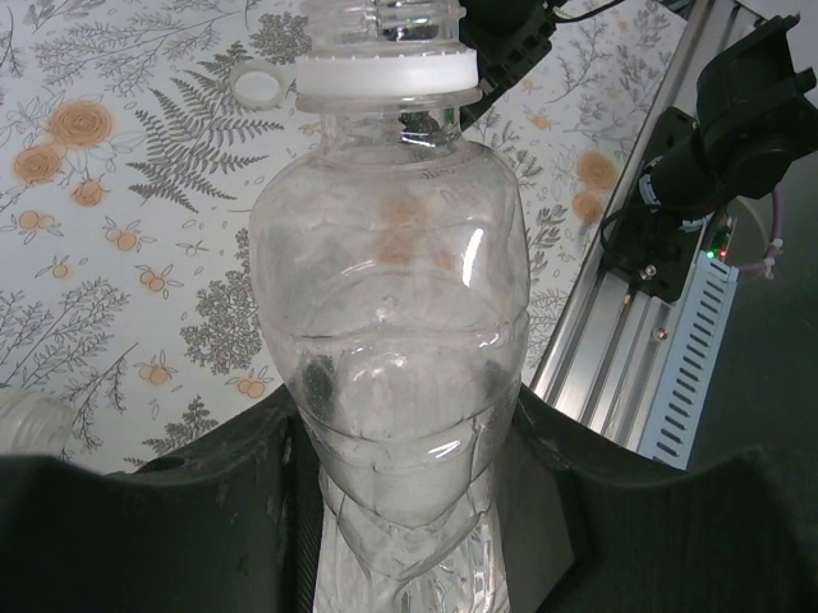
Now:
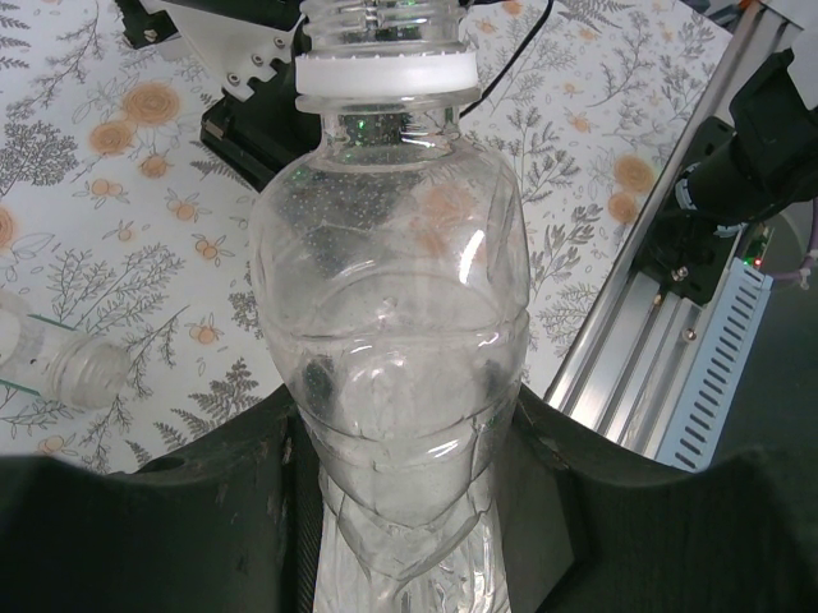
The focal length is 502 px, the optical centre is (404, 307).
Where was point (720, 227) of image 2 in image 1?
[685, 222]
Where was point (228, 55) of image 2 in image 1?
moved
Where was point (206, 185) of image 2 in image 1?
[148, 211]
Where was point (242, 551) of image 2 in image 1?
on the gripper
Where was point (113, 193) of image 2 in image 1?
[43, 226]
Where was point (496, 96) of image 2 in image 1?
hidden
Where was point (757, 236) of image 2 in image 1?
[721, 227]
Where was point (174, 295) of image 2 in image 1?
[120, 334]
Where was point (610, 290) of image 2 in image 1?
[579, 294]
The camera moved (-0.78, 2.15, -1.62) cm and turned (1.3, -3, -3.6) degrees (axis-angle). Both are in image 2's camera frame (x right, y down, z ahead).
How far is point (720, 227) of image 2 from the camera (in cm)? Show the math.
Same point in image 1: (685, 222)
Lens distortion: small
Corrected for the turn = (685, 222) rotated by (-1.3, 3, 3.6) degrees = (724, 250)
Shift in y = 250 - 227 = 23 px
Pixels from centre = 250 - 307 = -57 px
Depth = (focal length · move down - pixels from centre · move ahead) / shift = (502 · 2.15 - (-57) · (-1.62)) / 23 = (1079.3 - 92.34) / 23 = 986.96 / 23 = 42.9 cm
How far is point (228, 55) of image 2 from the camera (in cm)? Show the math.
Same point in image 1: it moved, so can't triangulate
Estimated depth ≈ 22.6 cm
